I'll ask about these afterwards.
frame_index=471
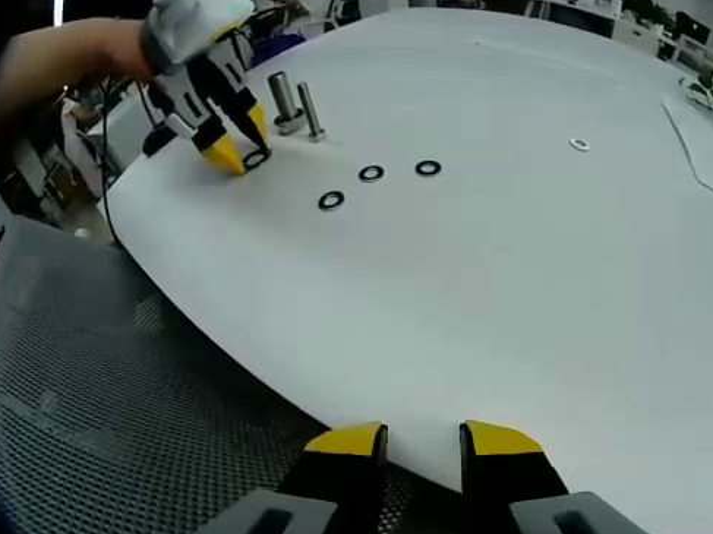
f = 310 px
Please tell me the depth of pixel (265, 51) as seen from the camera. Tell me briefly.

I'd say 68.7 inches.

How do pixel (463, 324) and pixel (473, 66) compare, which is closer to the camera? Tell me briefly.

Pixel (463, 324) is closer.

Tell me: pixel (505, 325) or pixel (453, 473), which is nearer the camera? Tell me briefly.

Pixel (453, 473), I think.

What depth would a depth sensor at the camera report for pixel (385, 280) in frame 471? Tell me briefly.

I'd estimate 6.8 inches.

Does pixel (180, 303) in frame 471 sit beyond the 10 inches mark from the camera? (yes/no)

No

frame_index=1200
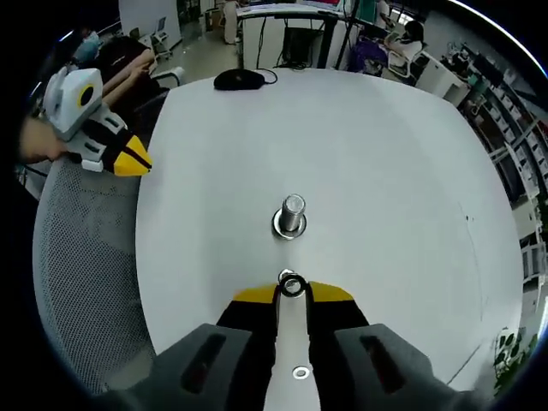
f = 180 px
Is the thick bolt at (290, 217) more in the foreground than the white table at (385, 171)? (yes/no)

Yes

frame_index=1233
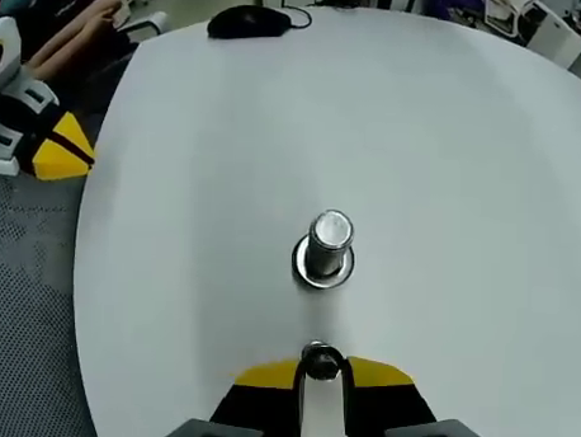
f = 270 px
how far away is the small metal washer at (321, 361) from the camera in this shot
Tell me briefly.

I'd estimate 4.6 inches.

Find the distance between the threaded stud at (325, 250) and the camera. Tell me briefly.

Approximately 4.4 inches.

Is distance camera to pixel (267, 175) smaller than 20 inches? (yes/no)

Yes

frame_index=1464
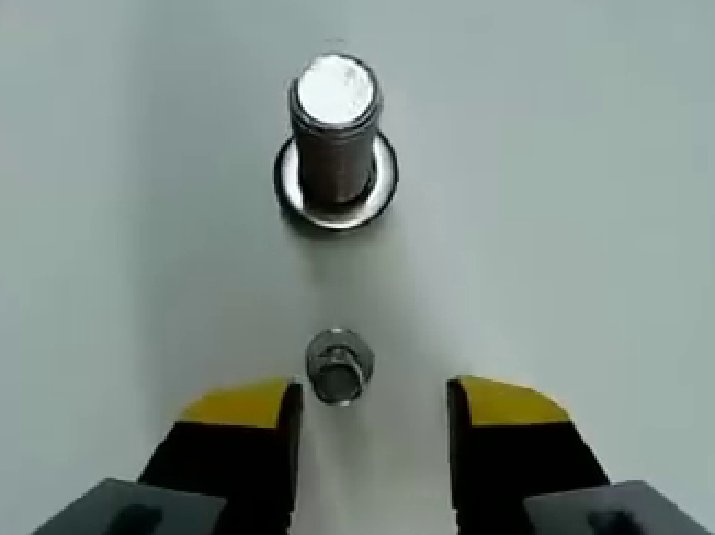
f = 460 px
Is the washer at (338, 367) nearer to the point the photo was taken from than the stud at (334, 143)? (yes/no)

No

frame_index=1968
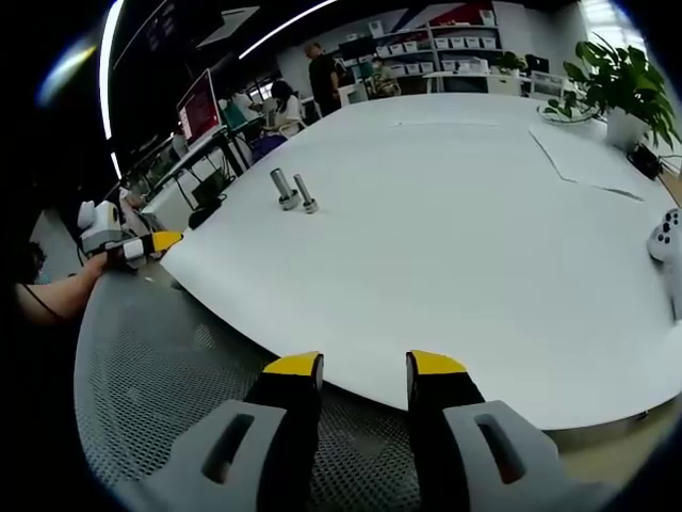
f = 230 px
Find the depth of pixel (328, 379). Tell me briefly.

Its depth is about 6.0 inches.

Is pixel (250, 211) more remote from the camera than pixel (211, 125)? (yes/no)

No

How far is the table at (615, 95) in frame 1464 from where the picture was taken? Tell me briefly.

Around 6.4 inches.

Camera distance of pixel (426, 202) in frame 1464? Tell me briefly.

Depth: 6.0 inches.

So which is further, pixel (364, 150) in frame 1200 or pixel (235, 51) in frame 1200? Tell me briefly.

Pixel (235, 51) in frame 1200, I'd say.

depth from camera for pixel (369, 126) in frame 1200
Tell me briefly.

The camera is 11.9 inches from pixel (369, 126) in frame 1200.

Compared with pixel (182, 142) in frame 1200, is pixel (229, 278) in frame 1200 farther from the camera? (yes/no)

No

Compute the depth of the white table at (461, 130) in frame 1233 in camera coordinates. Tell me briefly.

Approximately 8.8 inches.

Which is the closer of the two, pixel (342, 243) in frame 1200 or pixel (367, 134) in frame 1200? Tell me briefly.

Pixel (342, 243) in frame 1200 is closer to the camera.

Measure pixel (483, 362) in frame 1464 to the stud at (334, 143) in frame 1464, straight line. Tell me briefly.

Straight line: 3.6 inches.

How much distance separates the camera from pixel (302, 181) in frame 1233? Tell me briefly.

Roughly 7.9 inches.

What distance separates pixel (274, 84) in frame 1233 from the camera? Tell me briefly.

I'd estimate 9.8 inches.

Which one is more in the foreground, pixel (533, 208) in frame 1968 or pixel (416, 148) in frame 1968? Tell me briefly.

Pixel (533, 208) in frame 1968 sits closer.

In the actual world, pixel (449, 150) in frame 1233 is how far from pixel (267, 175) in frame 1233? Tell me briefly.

It's about 6.5 inches.

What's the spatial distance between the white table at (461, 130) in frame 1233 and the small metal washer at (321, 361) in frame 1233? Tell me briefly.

Just about 9.8 inches.

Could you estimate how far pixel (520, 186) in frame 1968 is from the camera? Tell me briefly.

About 9.2 inches.

